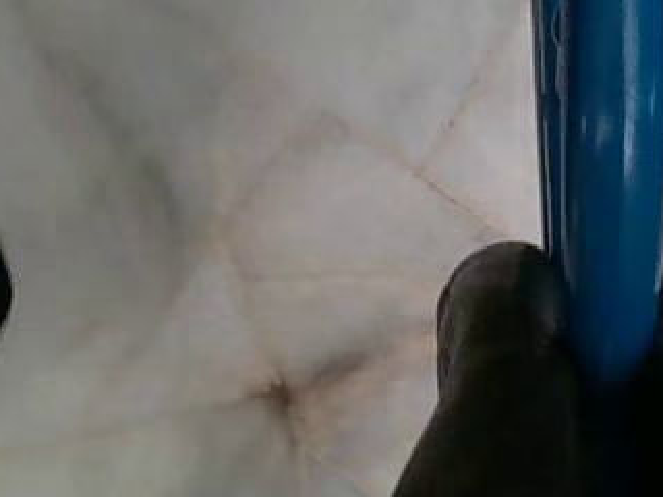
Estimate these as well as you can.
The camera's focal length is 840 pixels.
the point at 81,133 → the point at 239,307 length (inches) = 8.0
distance camera to the point at 606,156 (inches) = 2.7
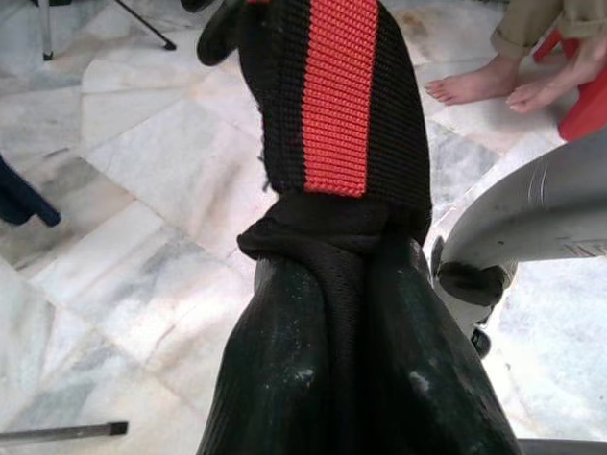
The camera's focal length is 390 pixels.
the point at 540,254 → the point at 31,295 length (inches) = 40.9
distance camera to the point at 91,371 (inches) = 32.9
